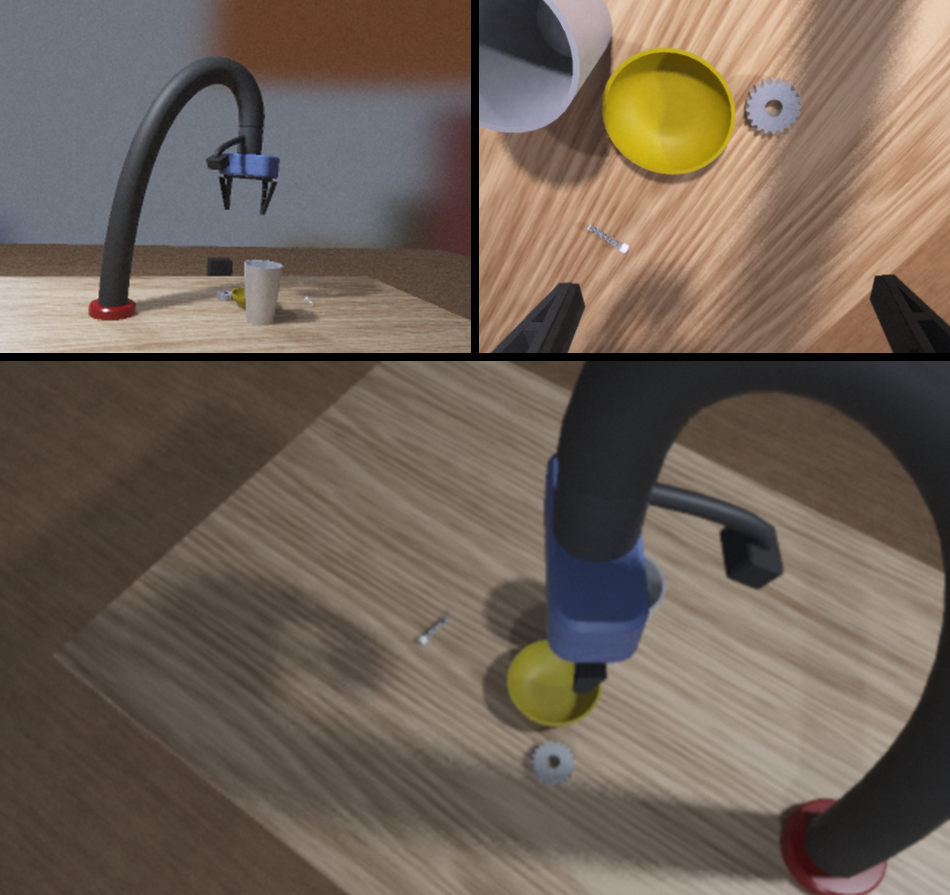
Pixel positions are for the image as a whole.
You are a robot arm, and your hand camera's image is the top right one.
Prompt: Work out how far the bowl at (668,110) is from the camera's viewpoint.
A. 0.63 m
B. 0.31 m
Response: B

Prompt: depth of the bolt at (609,239)
A. 0.36 m
B. 0.21 m
C. 0.63 m
D. 0.12 m
Response: A

Prompt: Give me the range from the camera to the cup at (502,40).
A. 0.37 m
B. 0.58 m
C. 0.24 m
Response: C

Prompt: What's the distance from my viewpoint to the surface at (713,213)?
A. 0.24 m
B. 0.36 m
C. 0.11 m
D. 0.16 m
Response: B

Prompt: I'd like the distance from the camera to the surface at (567,59).
A. 0.14 m
B. 0.07 m
C. 0.28 m
D. 0.57 m
Response: C

